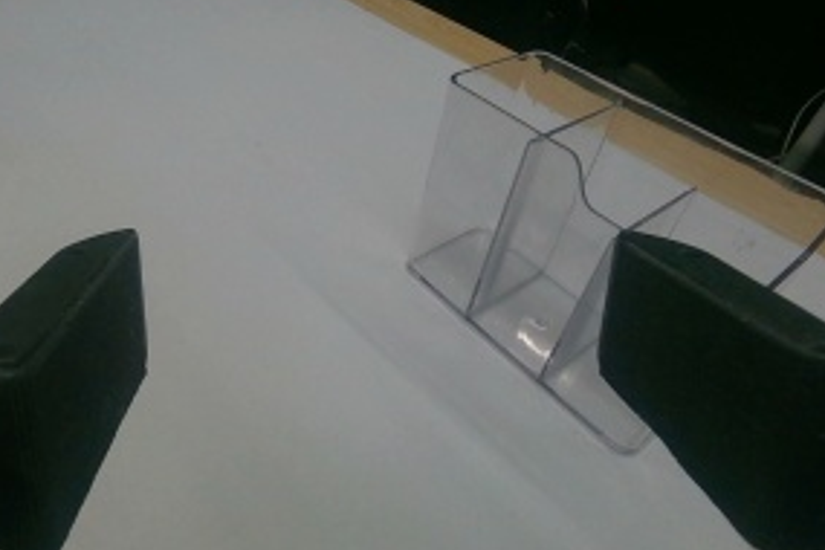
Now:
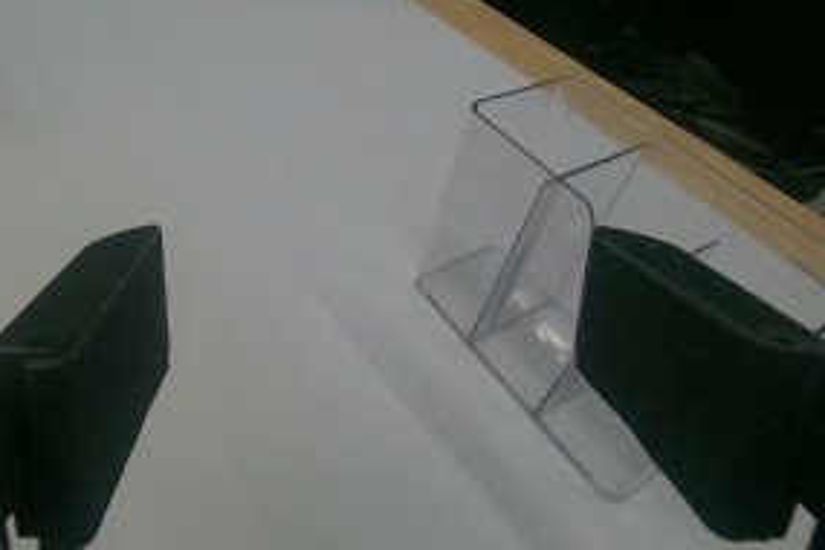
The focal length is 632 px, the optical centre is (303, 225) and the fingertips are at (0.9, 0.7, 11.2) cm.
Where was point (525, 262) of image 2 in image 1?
[512, 237]
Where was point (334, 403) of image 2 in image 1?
[339, 387]
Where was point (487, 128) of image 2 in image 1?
[468, 97]
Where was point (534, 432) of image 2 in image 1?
[541, 397]
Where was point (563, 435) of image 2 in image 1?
[570, 397]
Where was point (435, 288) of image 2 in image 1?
[428, 270]
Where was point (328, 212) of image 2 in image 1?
[312, 209]
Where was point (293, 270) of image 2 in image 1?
[283, 265]
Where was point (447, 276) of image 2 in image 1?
[438, 258]
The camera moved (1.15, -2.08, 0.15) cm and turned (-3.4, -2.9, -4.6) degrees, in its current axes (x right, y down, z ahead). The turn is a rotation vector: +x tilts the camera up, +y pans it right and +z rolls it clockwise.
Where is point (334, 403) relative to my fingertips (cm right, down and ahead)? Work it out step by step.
In image 1: (339, 387)
Lens distortion: small
Corrected for the turn = (339, 387) rotated by (3.4, 2.9, 4.6) degrees = (359, 352)
Disparity in y = 352 - 403 = -51 px
Pixels from centre = 352 - 225 = 127 px
Depth = (focal length · move down - pixels from centre · move ahead) / disparity = (632 · (-2.08) - 127 · 0.15) / (-51) = (-1314.56 - 19.05) / (-51) = -1333.61 / (-51) = 26.1 cm
Right of the camera = (x - centre x) · depth / focal length = (334 - 303) · 26.1 / 632 = 1.3 cm
Down from the camera = (y - centre y) · depth / focal length = (403 - 225) · 26.1 / 632 = 7.4 cm
Offset = (right, down, depth) - fingertips = (1.3, 7.4, 26.1) - (0.9, 0.7, 11.2) = (0.4, 6.7, 14.9) cm
Between the fingers? no
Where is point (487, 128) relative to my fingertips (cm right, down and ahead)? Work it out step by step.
In image 1: (468, 97)
Lens distortion: small
Corrected for the turn = (468, 97) rotated by (3.4, 2.9, 4.6) degrees = (517, 71)
Disparity in y = 71 - 128 = -57 px
Pixels from centre = 71 - 225 = -154 px
Depth = (focal length · move down - pixels from centre · move ahead) / disparity = (632 · (-2.08) - (-154) · 0.15) / (-57) = (-1314.56 - (-23.1)) / (-57) = -1291.46 / (-57) = 22.7 cm
Right of the camera = (x - centre x) · depth / focal length = (487 - 303) · 22.7 / 632 = 6.6 cm
Down from the camera = (y - centre y) · depth / focal length = (128 - 225) · 22.7 / 632 = -3.5 cm
Offset = (right, down, depth) - fingertips = (6.6, -3.5, 22.7) - (0.9, 0.7, 11.2) = (5.7, -4.2, 11.5) cm
Between the fingers? no
